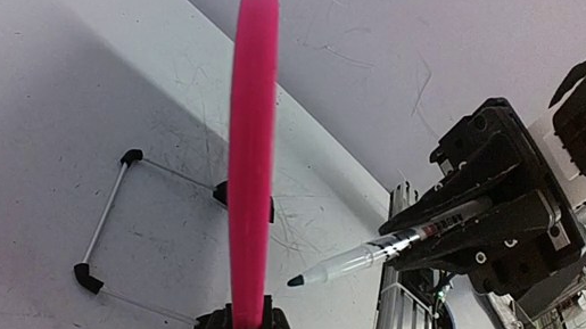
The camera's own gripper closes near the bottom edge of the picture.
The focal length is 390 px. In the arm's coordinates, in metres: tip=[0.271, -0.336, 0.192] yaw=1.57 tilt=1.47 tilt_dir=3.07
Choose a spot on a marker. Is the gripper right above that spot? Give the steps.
Marker: pixel (376, 252)
Where the gripper would land: below the image
Error right in the image ≈ 0.051 m
Error up in the image ≈ 0.040 m
Image right, in the arm's axes = (cos(yaw), sin(yaw)) = (cos(1.57), sin(1.57)) = (0.001, 1.000)
Image up, in the arm's axes = (-sin(yaw), cos(yaw)) = (-1.000, 0.001)
Move = error right · image right + error up · image up = 0.051 · (0.001, 1.000) + 0.040 · (-1.000, 0.001) = (-0.040, 0.051) m
Target = tip + move = (0.271, -0.336) + (-0.040, 0.051) = (0.231, -0.285) m
Length of the move = √((-0.040)² + 0.051²) = 0.065 m
Lined up (within 0.02 m)? 0.065 ≥ 0.02, so no
